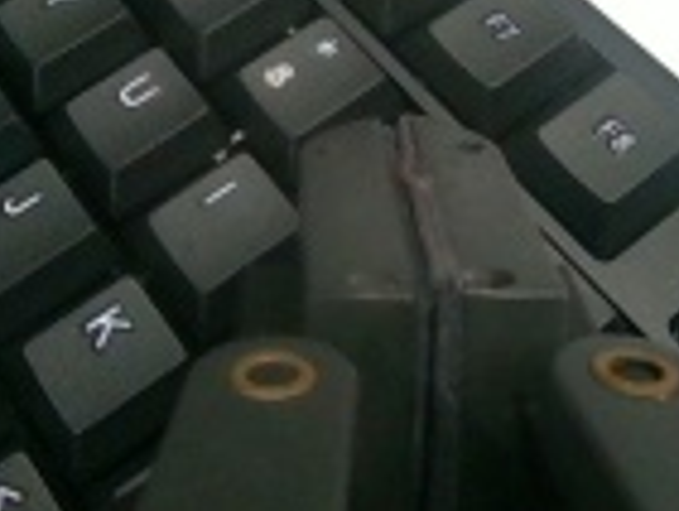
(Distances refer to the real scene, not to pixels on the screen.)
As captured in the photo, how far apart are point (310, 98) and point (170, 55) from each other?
0.022 metres

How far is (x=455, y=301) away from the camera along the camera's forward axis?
75 millimetres

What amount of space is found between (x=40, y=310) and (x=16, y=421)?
0.47 inches

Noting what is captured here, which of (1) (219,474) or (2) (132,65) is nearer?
(1) (219,474)

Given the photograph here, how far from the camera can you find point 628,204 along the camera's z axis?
11.7cm

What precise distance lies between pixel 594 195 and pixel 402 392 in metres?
0.049

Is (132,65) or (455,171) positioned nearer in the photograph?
(455,171)

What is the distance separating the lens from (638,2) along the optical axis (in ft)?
0.511

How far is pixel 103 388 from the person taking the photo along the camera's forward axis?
0.361 feet

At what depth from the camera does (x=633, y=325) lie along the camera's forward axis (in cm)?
11.5

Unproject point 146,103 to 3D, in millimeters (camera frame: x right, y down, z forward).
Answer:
(-23, -18, 124)

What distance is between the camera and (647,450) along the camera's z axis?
0.209 ft

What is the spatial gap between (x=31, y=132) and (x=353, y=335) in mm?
67

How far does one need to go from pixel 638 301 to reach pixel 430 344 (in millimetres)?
46

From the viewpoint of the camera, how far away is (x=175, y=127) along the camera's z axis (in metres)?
0.122

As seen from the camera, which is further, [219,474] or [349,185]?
[349,185]

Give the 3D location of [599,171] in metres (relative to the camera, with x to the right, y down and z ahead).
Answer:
(0.029, -0.010, 0.118)

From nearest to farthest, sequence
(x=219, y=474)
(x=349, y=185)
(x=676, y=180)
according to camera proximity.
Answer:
(x=219, y=474) < (x=349, y=185) < (x=676, y=180)

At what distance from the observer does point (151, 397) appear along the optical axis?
110 mm

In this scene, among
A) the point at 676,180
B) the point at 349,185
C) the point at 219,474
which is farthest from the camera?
the point at 676,180

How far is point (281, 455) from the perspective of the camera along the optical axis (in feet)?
0.206

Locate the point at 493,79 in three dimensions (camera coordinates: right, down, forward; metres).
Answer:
(0.018, -0.021, 0.123)
